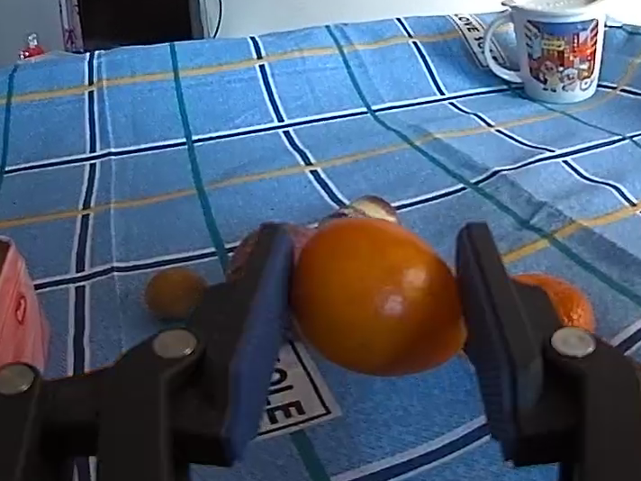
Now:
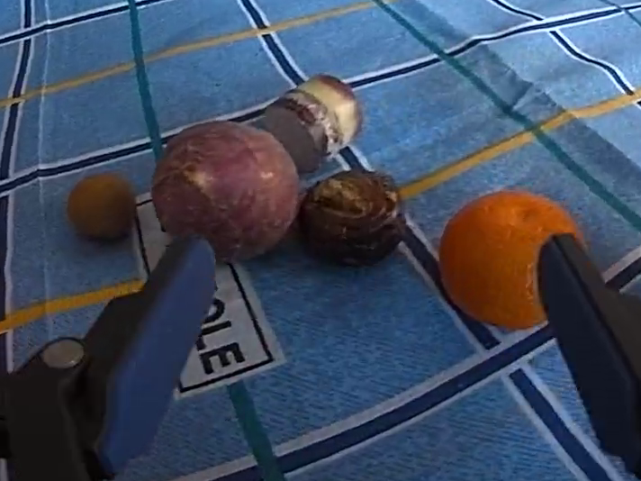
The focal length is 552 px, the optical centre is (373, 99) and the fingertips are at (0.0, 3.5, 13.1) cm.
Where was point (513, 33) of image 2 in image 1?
[529, 164]
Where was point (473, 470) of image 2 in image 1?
out of view
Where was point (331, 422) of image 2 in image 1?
[381, 458]
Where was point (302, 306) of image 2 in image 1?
[354, 373]
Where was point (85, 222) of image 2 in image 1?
[162, 306]
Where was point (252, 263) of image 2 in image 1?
[310, 341]
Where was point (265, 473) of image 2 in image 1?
out of view
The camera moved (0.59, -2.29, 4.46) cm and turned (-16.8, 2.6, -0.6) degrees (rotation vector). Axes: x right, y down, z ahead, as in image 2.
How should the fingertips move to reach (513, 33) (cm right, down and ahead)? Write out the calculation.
Match in image 1: (529, 164)
Lens distortion: too large to triangulate
Estimated depth ≈ 31.3 cm
Right of the camera ≈ 8.2 cm
Down from the camera ≈ -3.8 cm
Offset = (right, down, depth) - fingertips = (8.2, -3.8, 31.3) - (0.0, 3.5, 13.1) = (8.2, -7.3, 18.2) cm
Between the fingers? no
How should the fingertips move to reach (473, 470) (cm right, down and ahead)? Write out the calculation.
Match in image 1: out of view, so can't triangulate
Estimated depth ≈ 12.4 cm
Right of the camera ≈ 2.7 cm
Down from the camera ≈ 10.1 cm
Offset = (right, down, depth) - fingertips = (2.7, 10.1, 12.4) - (0.0, 3.5, 13.1) = (2.7, 6.6, -0.7) cm
Between the fingers? no
